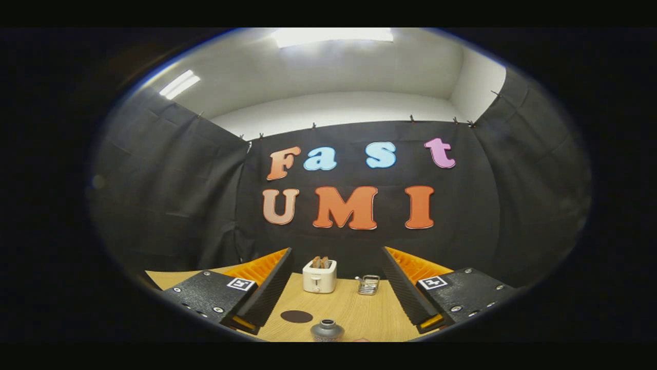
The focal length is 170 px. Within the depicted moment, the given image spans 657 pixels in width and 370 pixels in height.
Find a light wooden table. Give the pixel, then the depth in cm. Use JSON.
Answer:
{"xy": [359, 313], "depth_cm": 46.6}

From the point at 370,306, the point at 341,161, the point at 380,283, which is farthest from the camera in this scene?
the point at 341,161

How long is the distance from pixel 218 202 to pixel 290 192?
0.549 meters

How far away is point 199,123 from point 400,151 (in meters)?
1.425

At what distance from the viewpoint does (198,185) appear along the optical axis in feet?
2.782

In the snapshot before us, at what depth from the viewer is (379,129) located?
3.411 feet

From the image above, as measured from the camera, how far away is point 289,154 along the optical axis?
1175 mm

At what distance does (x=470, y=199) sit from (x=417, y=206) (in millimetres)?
381

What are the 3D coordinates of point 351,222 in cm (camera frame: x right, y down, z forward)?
(10.3, 19.5, 92.4)

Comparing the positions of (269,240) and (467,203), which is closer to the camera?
(467,203)

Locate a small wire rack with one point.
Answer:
(368, 284)

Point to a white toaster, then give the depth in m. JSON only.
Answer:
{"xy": [319, 276], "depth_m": 0.650}

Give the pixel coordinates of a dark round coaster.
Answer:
(296,316)

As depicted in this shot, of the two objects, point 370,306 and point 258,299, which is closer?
point 258,299

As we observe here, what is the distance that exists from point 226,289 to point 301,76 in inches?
89.35

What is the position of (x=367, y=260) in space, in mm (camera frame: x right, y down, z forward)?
(186, 433, 845)

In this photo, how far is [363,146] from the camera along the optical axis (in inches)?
40.63

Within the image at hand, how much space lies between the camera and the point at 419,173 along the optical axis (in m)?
0.894

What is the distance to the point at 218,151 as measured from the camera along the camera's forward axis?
1.023 m

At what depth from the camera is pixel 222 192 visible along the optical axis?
3.430 feet

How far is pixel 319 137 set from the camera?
44.94 inches

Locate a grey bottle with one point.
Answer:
[327, 330]
